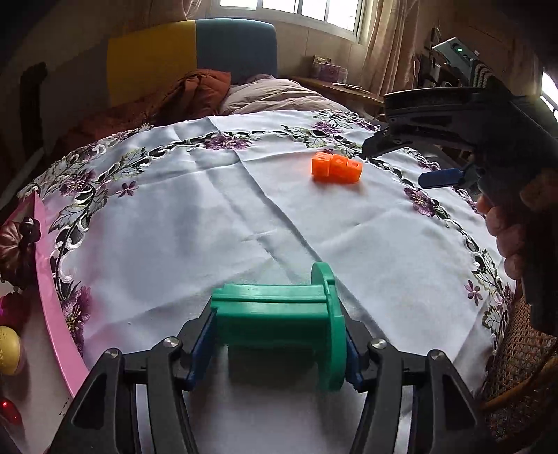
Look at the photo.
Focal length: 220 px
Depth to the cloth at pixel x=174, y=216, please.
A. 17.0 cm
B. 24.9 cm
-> A. 17.0 cm
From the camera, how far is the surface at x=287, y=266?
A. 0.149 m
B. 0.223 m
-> A. 0.149 m
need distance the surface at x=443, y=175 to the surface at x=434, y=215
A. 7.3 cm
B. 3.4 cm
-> A. 7.3 cm
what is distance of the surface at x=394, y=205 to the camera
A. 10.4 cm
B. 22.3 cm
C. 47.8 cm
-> B. 22.3 cm
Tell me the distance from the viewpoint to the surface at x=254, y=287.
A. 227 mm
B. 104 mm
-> B. 104 mm
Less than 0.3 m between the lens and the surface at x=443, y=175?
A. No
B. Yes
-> B. Yes
